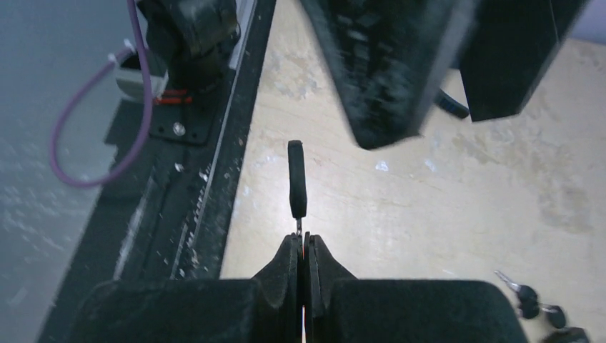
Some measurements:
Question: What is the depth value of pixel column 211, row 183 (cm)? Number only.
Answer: 37.5

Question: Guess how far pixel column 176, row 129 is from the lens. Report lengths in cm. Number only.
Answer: 38.5

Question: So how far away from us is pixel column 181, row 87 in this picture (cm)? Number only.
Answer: 40.0

